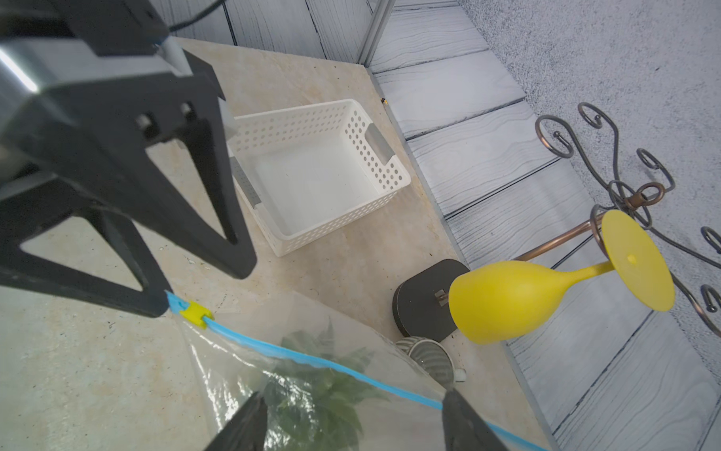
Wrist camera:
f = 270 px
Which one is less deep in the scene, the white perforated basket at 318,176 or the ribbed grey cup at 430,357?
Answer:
the ribbed grey cup
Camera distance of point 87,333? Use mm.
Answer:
299 mm
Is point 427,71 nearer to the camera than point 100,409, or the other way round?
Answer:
point 100,409
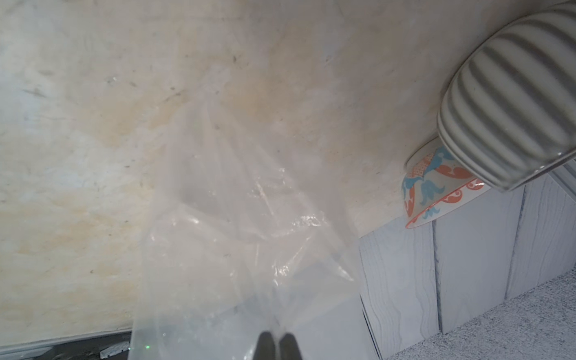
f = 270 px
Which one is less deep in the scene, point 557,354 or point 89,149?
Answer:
point 89,149
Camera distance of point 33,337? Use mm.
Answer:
244 mm
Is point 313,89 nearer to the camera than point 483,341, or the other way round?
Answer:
point 313,89
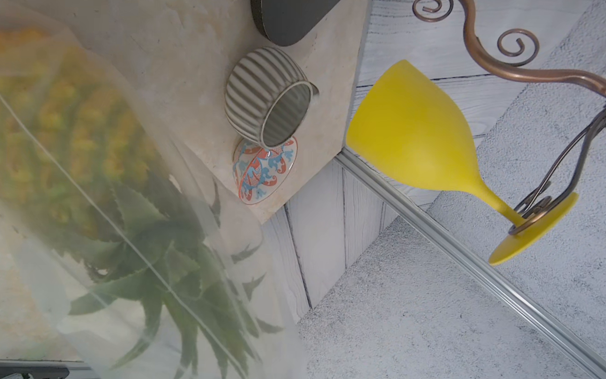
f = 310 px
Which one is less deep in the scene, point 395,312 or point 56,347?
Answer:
point 56,347
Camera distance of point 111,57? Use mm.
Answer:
266 mm
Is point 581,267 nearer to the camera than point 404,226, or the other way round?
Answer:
point 581,267
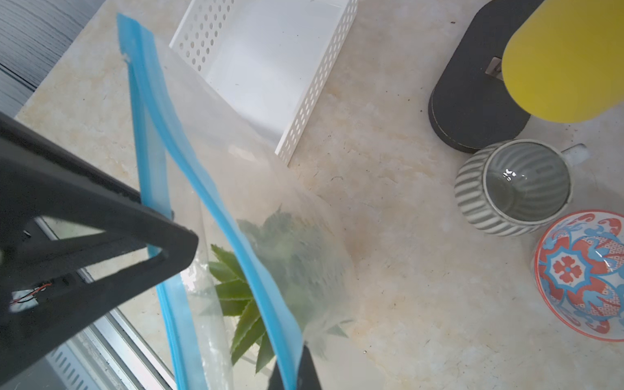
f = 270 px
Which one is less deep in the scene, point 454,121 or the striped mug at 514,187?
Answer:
the striped mug at 514,187
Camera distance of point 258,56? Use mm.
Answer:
425 mm
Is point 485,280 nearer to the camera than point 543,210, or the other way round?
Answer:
point 543,210
